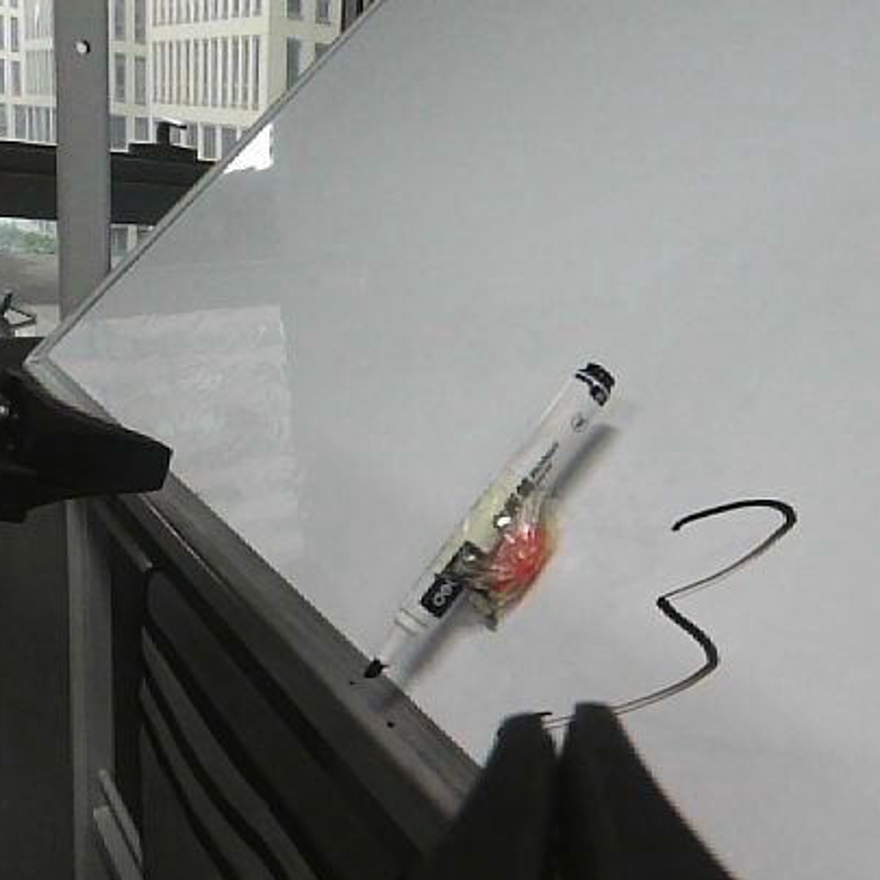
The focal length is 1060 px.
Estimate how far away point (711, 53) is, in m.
0.517
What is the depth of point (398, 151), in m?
0.668
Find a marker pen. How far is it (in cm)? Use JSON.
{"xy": [566, 422], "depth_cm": 38.1}
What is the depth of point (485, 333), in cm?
49.1
